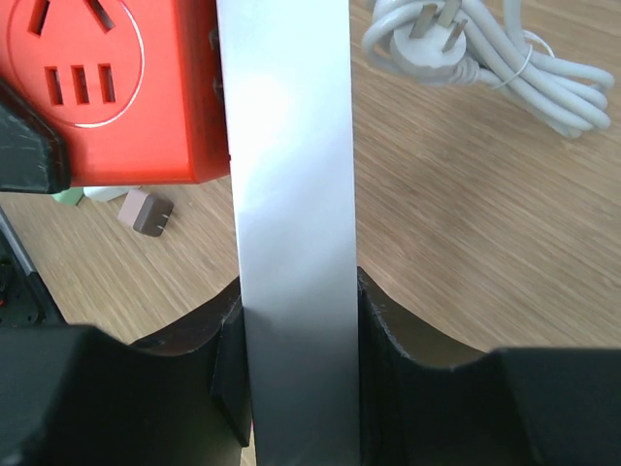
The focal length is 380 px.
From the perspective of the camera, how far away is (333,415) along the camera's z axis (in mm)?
101

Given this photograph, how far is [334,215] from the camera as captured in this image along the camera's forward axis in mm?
96

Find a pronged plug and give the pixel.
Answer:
[427, 52]

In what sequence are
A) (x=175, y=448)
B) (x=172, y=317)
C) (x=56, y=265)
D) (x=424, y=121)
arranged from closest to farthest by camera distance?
1. (x=175, y=448)
2. (x=424, y=121)
3. (x=172, y=317)
4. (x=56, y=265)

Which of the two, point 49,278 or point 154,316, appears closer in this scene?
point 154,316

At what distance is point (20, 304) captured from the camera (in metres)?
0.457

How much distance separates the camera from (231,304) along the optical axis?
103mm

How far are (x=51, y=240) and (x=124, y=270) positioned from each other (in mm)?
143

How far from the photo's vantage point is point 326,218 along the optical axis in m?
0.097

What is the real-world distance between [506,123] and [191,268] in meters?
0.310

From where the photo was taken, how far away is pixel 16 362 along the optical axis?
0.032m

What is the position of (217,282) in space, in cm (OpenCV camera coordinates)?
(-9.0, 4.8, 36.4)

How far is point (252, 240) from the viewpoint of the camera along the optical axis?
0.318 feet

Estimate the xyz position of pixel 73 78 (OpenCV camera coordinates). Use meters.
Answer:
(-0.053, -0.034, 0.083)

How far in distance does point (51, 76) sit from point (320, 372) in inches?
3.76

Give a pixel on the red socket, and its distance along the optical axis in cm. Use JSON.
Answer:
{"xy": [117, 87], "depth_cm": 8.3}

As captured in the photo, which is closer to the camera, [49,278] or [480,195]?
[480,195]

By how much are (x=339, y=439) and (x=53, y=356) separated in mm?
88

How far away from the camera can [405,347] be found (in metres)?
0.075
